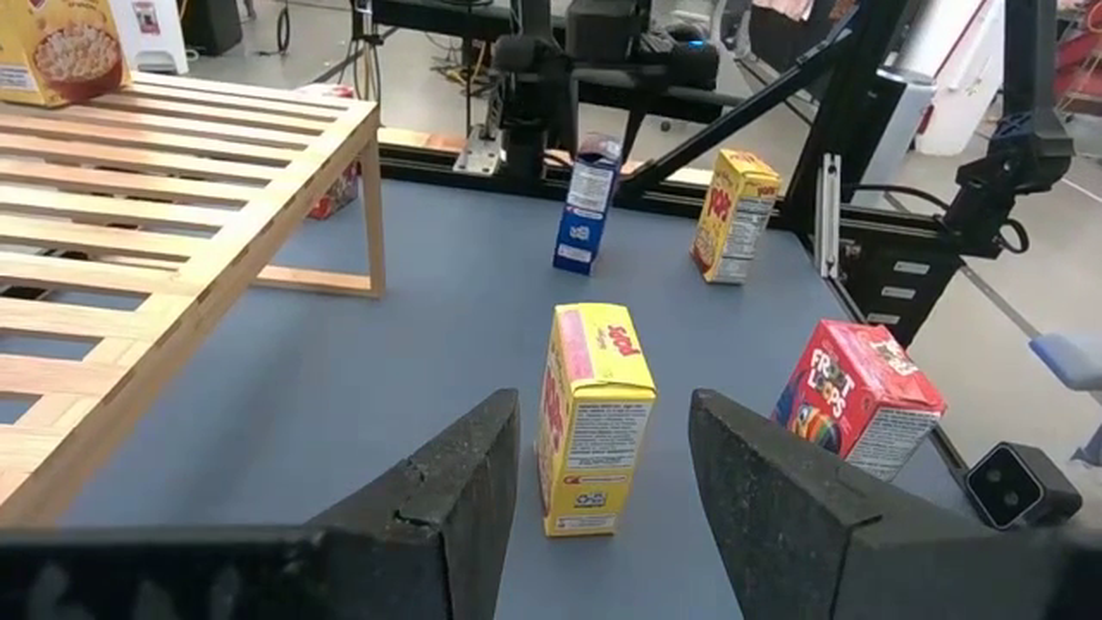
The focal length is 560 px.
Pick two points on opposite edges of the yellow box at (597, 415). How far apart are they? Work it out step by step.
True size ≈ 13.9 cm
Edge pixels: (591, 535), (603, 304)
Size in the image = √((603 - 591)² + (535 - 304)²) = 231 px
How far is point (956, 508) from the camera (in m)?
0.39
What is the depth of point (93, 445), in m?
0.16
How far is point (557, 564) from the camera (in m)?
0.32
